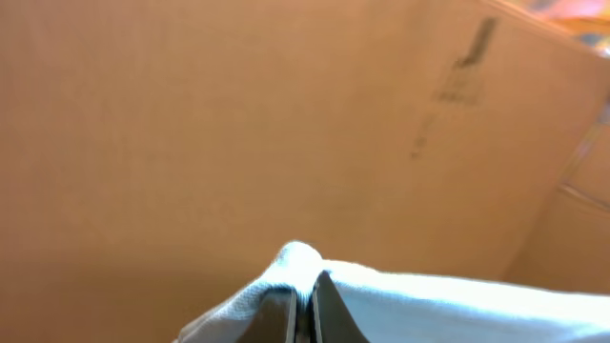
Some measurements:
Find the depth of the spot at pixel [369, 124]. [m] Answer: Approximately 0.446 m.
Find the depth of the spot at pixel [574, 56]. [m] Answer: Approximately 0.573 m.
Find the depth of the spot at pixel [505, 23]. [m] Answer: Approximately 0.464 m.
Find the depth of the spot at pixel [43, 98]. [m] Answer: Approximately 0.286 m.
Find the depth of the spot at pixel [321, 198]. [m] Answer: Approximately 0.475 m.
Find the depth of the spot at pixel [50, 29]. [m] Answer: Approximately 0.268 m.
